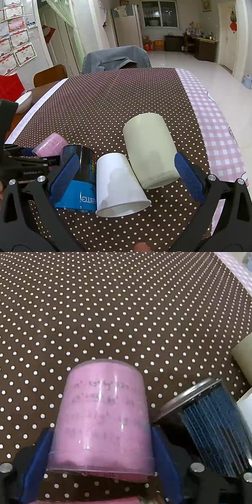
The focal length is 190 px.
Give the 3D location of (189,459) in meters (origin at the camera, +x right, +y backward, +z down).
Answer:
(0.032, -0.084, 0.040)

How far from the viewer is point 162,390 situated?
176 mm

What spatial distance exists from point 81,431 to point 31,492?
1.55 inches

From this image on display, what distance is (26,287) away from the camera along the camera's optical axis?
21.5cm

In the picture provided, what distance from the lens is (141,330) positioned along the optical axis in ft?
0.67

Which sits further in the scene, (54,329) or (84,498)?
(54,329)

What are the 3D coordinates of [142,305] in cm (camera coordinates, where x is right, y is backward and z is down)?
(2.3, -22.3, -9.0)

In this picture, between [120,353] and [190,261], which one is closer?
[120,353]

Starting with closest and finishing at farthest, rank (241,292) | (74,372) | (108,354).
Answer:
(74,372)
(108,354)
(241,292)

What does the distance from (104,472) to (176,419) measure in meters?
0.06

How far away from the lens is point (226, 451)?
0.10m

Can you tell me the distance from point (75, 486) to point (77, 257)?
0.31 meters

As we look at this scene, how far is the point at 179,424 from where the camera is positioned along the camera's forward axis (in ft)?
0.37

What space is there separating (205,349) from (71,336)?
15.3 cm

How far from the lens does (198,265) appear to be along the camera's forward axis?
0.30 meters

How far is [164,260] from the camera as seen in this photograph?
289mm

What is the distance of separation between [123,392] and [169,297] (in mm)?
188

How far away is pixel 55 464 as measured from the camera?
0.08m

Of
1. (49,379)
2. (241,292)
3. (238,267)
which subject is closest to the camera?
(49,379)

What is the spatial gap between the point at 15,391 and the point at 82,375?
0.09 m

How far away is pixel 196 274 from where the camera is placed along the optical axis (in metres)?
0.28

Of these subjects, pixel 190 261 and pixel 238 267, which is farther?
pixel 238 267

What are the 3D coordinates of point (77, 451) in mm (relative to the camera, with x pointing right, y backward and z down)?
(-22, -83, 35)
